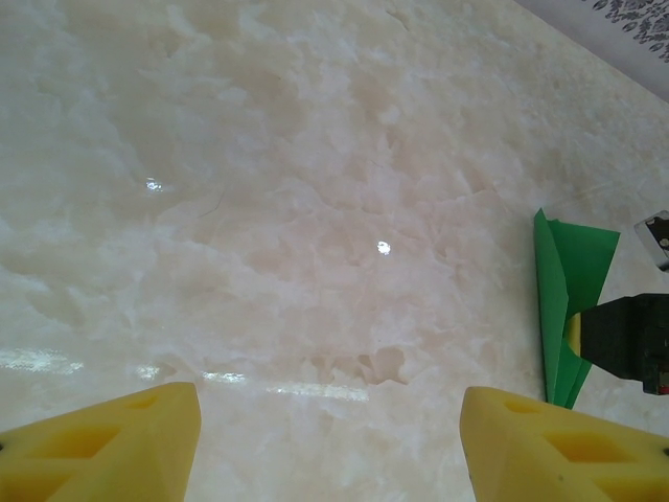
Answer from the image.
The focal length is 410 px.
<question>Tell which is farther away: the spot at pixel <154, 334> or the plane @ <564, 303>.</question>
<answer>the plane @ <564, 303></answer>
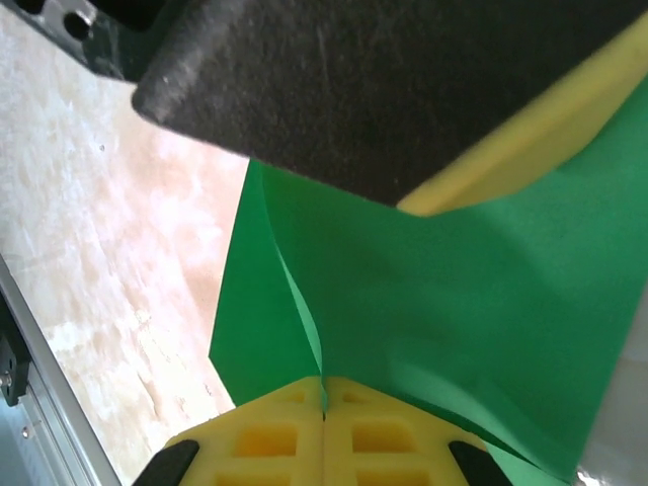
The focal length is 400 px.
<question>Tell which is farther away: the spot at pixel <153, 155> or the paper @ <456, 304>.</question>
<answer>the spot at pixel <153, 155></answer>
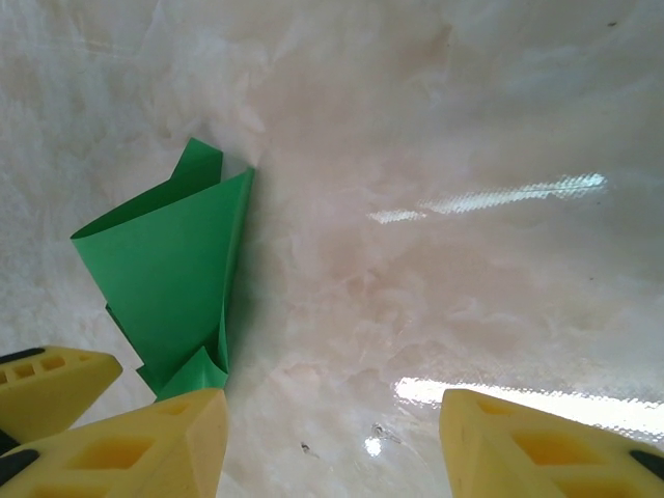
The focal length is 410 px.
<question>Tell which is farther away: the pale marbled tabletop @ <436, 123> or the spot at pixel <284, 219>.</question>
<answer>the spot at pixel <284, 219></answer>
